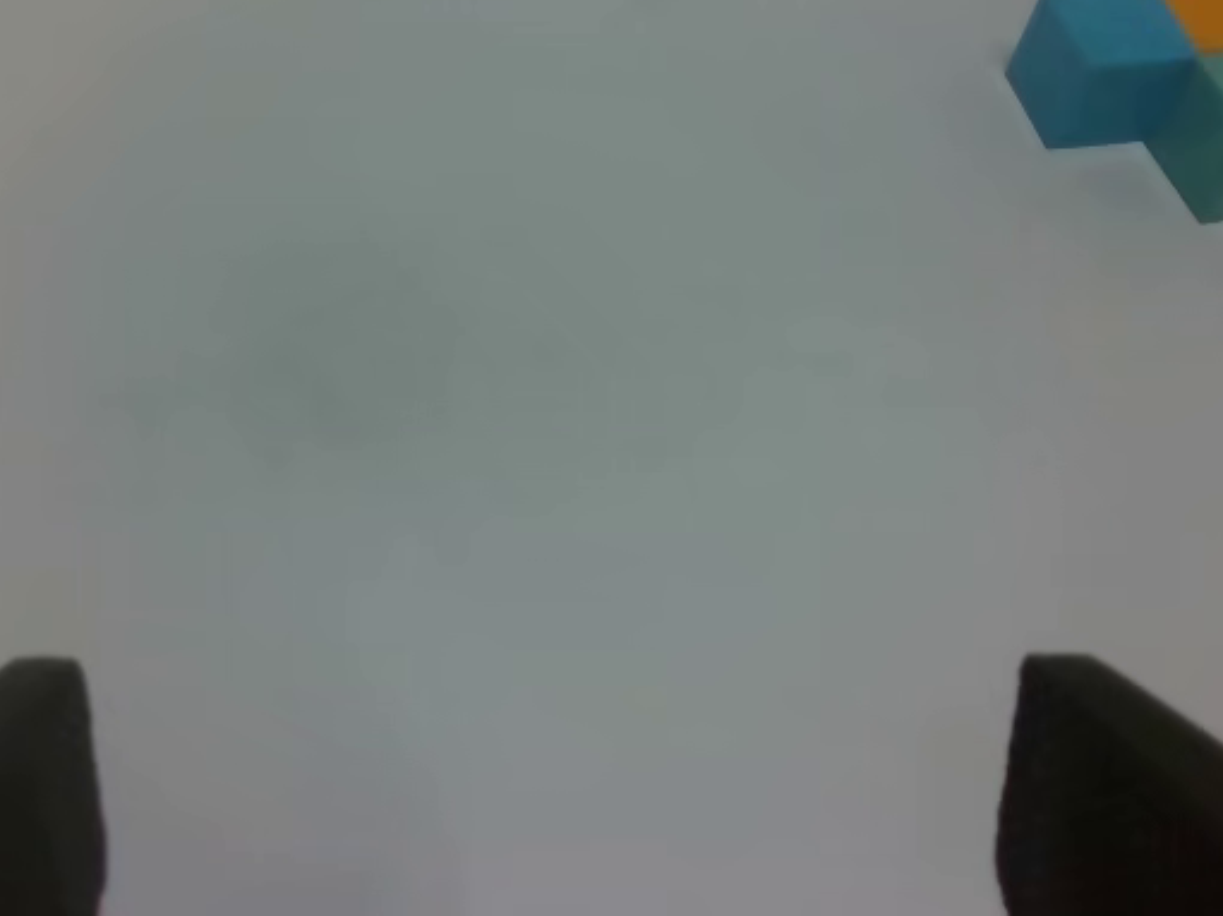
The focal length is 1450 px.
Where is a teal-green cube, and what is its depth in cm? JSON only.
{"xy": [1219, 142], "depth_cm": 46.2}
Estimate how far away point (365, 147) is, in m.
0.47
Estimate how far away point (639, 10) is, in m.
0.52
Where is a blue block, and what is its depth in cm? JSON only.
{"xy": [1101, 65], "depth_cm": 46.2}
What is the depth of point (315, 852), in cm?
33.0
